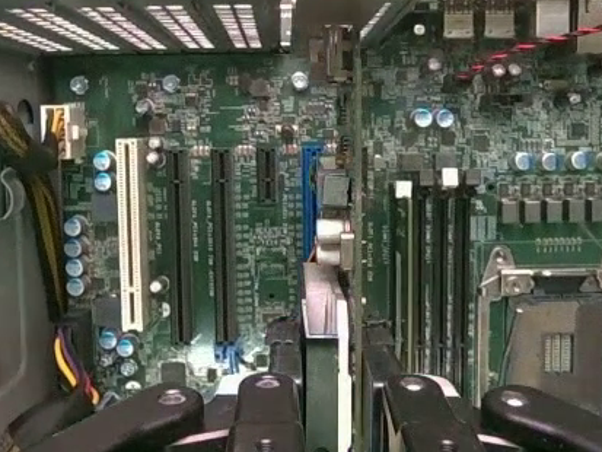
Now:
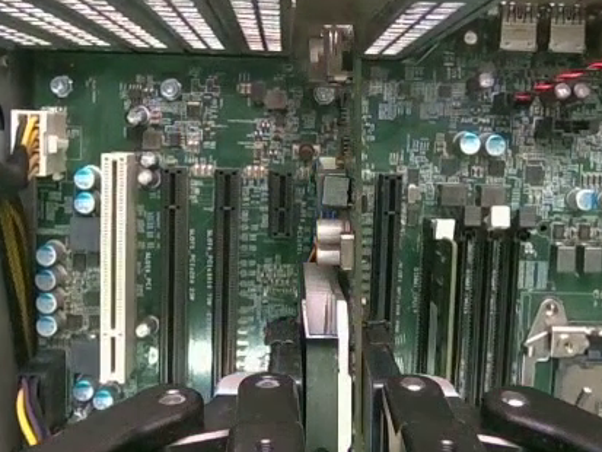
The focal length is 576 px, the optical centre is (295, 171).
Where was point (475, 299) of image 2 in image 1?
[435, 250]
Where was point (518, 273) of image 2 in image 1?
[470, 226]
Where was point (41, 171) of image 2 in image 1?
[67, 155]
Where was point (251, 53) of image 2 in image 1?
[236, 50]
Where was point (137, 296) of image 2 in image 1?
[150, 260]
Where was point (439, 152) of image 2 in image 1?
[399, 127]
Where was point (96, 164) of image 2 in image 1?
[111, 148]
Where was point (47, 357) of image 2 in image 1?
[76, 313]
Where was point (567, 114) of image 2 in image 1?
[506, 90]
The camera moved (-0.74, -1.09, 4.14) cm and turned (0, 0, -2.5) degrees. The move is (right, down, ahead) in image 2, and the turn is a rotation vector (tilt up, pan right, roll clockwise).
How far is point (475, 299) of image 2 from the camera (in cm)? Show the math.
Same point in image 1: (435, 250)
Lens distortion: small
Without the rotation = (435, 250) rotated by (0, 0, 2.5) degrees = (431, 256)
Disparity in x = 431 - 475 = -44 px
Pixels from centre = 431 - 295 = 136 px
Depth = (focal length * move right - pixels from centre * move ahead) / disparity = (576 * (-0.74) - 136 * 4.14) / (-44) = (-426.24 - 563.04) / (-44) = -989.28 / (-44) = 22.5 cm
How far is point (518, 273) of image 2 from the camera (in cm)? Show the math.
Same point in image 1: (470, 226)
Lens distortion: small
Without the rotation = (470, 226) rotated by (0, 0, 2.5) degrees = (467, 234)
Disparity in x = 467 - 518 = -51 px
Pixels from centre = 467 - 295 = 172 px
Depth = (focal length * move right - pixels from centre * move ahead) / disparity = (576 * (-0.74) - 172 * 4.14) / (-51) = (-426.24 - 712.08) / (-51) = -1138.32 / (-51) = 22.3 cm
